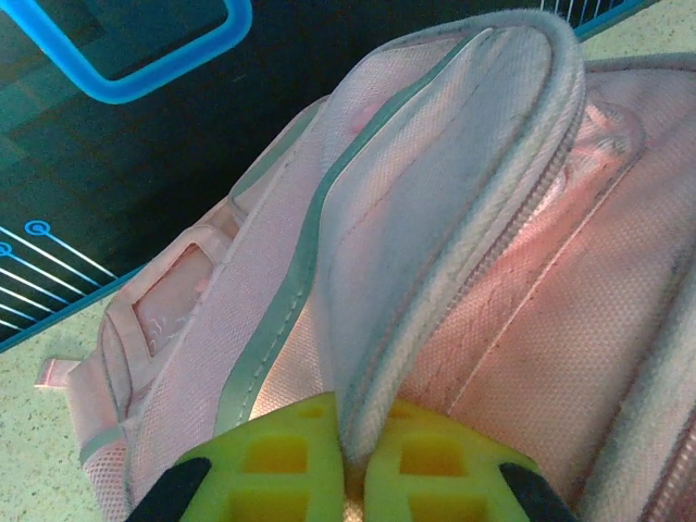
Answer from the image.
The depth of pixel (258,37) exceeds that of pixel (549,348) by 23.1 centimeters.
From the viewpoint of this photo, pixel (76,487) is 33.2 centimeters away.
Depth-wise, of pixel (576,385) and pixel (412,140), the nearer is pixel (576,385).
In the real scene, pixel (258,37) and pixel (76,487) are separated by 37.8 centimeters, point to point.
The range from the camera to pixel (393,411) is 8.1 centimeters.
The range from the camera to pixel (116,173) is 35.0 centimeters.
